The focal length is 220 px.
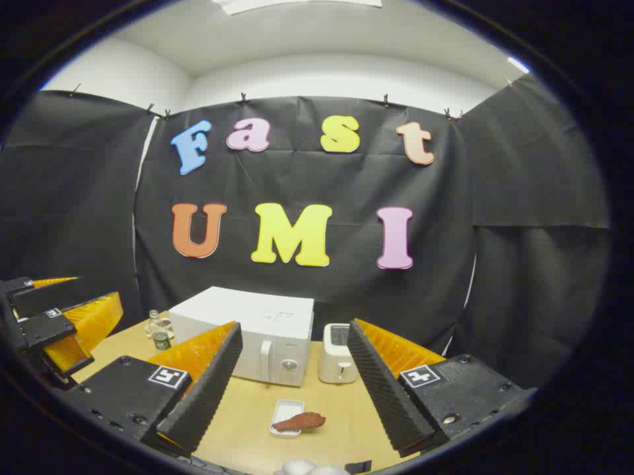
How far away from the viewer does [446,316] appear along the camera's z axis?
0.891 metres

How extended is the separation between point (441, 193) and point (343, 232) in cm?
55.9

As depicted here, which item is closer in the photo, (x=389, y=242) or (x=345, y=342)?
(x=345, y=342)

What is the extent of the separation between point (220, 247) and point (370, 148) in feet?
3.033

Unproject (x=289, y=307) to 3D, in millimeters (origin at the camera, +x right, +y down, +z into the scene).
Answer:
(-84, 256, 645)

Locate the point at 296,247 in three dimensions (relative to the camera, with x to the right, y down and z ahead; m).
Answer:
(-0.093, 0.049, 0.951)

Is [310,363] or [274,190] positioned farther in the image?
[274,190]

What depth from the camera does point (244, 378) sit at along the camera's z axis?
0.484 m

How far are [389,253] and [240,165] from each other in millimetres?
865

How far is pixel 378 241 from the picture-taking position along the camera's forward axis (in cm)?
92.1

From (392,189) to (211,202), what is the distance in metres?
0.882

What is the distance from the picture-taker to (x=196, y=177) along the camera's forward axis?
940 mm

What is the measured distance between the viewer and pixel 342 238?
37.09 inches

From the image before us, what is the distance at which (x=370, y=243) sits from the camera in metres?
0.925

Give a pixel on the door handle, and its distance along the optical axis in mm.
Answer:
(265, 359), 442 mm

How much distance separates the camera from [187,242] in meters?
0.913

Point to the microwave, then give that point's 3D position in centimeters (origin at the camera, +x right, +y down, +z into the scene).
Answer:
[252,333], at (-15.4, 27.5, 46.2)

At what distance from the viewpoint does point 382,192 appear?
0.941 meters

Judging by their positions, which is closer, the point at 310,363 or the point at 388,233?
the point at 310,363
